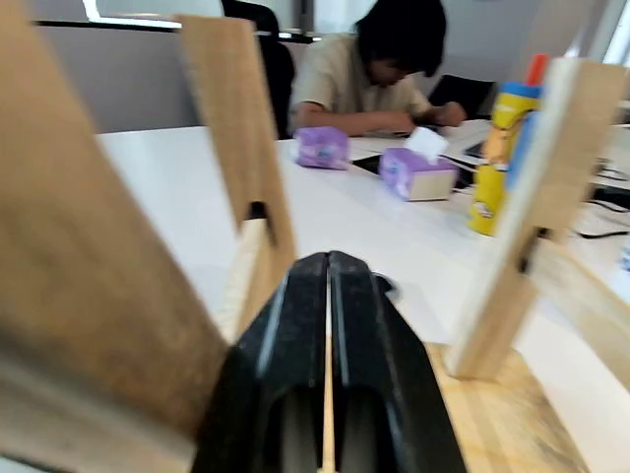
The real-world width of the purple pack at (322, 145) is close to 110 mm.
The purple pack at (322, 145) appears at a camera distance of 640 mm.
